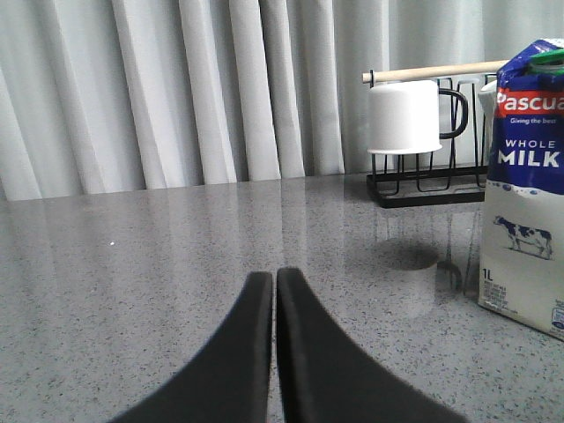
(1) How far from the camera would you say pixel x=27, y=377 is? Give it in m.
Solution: It's roughly 0.316 metres from the lens.
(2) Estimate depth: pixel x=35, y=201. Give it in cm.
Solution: Roughly 77.2 centimetres.
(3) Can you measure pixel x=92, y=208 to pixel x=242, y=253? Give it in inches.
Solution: Somewhere around 13.5 inches.
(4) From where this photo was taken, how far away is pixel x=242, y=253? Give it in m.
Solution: It's roughly 0.488 metres from the lens.
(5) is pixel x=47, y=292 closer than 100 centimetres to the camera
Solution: Yep
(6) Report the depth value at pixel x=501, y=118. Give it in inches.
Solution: 11.7 inches or so.
